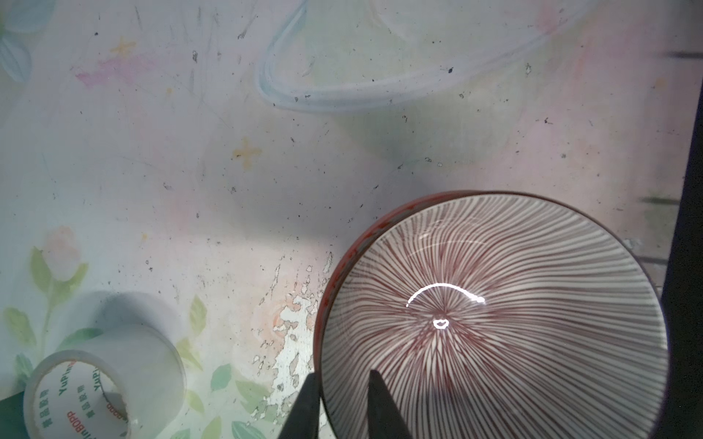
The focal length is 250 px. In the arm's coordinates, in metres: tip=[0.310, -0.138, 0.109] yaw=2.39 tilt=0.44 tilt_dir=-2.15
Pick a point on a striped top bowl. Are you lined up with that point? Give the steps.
Striped top bowl: at (489, 297)
Spot straight below the gripper: (341, 372)
Gap right in the image ≈ 0.071 m
Gap up in the image ≈ 0.022 m
Image right, in the arm's axes = (cos(yaw), sin(yaw)) = (cos(2.39), sin(2.39)) = (-0.731, 0.683)
Image up, in the arm's axes = (-sin(yaw), cos(yaw)) = (-0.683, -0.731)
Move = gap right · image right + gap up · image up = 0.071 · (-0.731, 0.683) + 0.022 · (-0.683, -0.731) = (-0.067, 0.032) m
Goal = tip + move = (0.310, -0.138) + (-0.067, 0.032) = (0.243, -0.106) m
Distance to move = √((-0.067)² + 0.032²) = 0.074 m
Lined up (within 0.02 m)? 0.074 ≥ 0.02, so no
